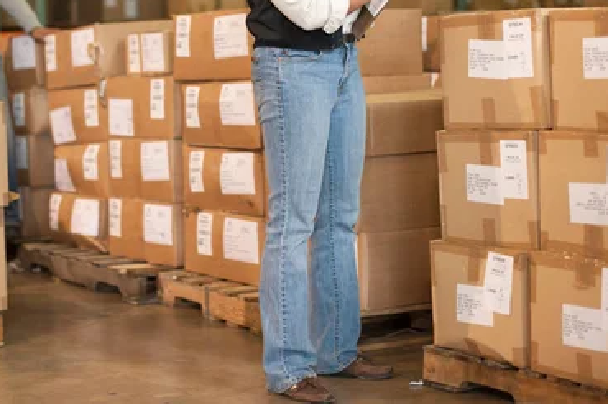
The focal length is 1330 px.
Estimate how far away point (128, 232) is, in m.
6.492
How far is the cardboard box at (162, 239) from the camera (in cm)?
617.6
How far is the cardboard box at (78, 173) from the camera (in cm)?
690.6
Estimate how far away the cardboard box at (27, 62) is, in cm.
750.8
